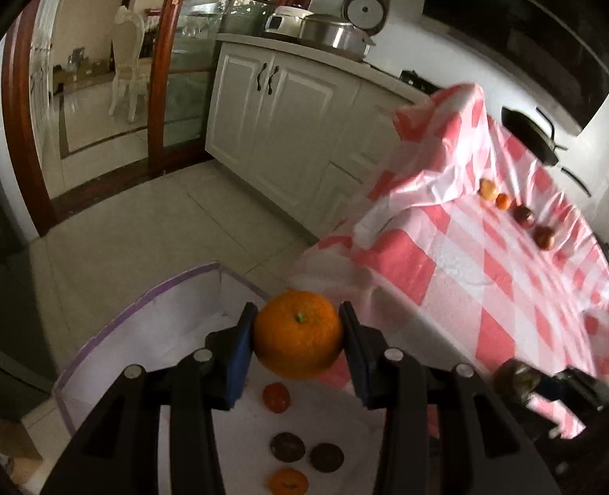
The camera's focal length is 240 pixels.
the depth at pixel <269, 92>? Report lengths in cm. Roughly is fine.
Depth: 83cm.
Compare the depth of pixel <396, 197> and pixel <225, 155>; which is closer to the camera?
Pixel <396, 197> is the nearer one.
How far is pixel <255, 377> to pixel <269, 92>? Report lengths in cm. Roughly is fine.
About 97cm, straight-line.
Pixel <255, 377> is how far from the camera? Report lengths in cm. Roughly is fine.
Roughly 27cm from the viewpoint.
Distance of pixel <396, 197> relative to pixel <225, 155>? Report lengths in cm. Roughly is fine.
I'd say 116cm.
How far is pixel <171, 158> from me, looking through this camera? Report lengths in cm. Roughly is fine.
Its depth is about 121cm.
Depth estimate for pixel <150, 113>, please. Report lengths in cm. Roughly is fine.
95cm.
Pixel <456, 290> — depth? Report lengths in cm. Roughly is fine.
I'd estimate 16cm.
